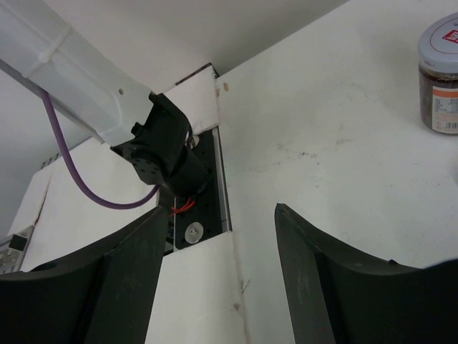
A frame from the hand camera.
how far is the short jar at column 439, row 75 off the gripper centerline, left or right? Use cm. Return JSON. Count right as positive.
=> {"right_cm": 17.8}
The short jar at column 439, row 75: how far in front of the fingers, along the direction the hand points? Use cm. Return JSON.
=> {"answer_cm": 12.6}
